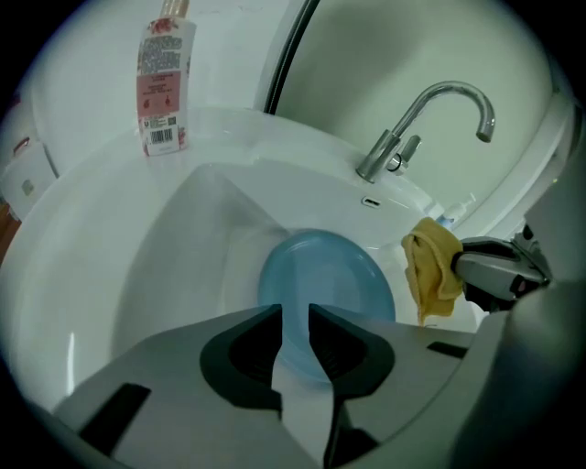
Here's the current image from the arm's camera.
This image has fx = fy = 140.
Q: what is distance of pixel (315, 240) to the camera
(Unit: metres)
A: About 0.256 m.
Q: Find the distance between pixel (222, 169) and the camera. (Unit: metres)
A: Pixel (222, 169) sits about 0.168 m away.
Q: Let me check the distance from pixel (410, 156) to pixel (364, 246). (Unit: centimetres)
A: Just about 24.2 cm.
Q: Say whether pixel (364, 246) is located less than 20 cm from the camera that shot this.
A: nope
